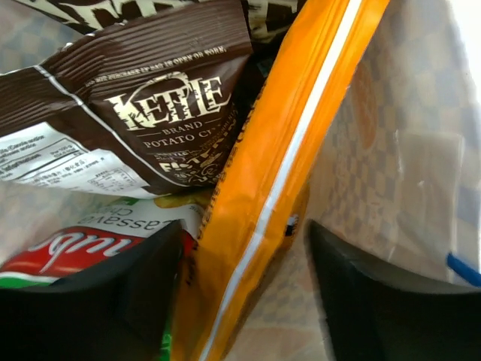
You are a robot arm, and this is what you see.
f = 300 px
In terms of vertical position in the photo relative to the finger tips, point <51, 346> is further down.
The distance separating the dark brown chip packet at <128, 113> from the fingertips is 3.0 in.
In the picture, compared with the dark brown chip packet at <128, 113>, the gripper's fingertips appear lower.
